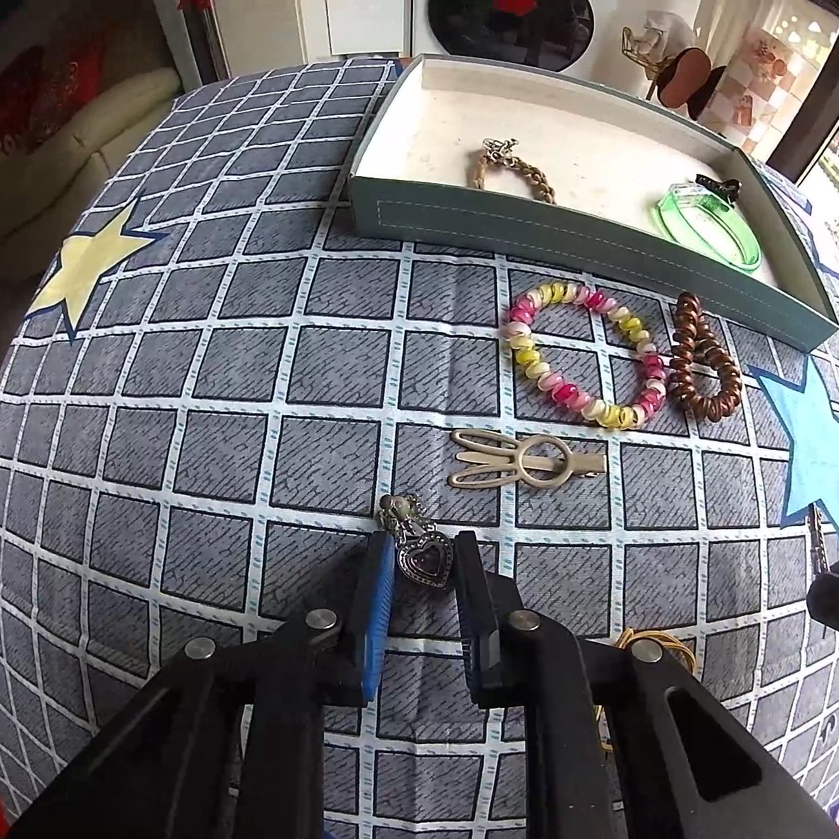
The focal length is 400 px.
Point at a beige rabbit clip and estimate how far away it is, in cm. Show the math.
Location: (501, 458)
Endpoints: (456, 458), (605, 459)
Apparent span = sqrt((605 - 456)**2 + (459 - 458)**2) = 149 px
Real span ~ 5.3 cm
Depth = focal length * real span / apparent span = 400 * 5.3 / 149 = 14.2 cm
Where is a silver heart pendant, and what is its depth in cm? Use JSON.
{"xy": [426, 557], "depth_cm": 12.5}
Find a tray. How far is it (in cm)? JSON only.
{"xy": [612, 152], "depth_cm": 20.6}
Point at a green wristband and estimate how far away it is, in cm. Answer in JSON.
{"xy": [691, 213], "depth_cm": 18.8}
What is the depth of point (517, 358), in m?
0.148
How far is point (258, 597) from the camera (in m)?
0.121
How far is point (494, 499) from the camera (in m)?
0.133
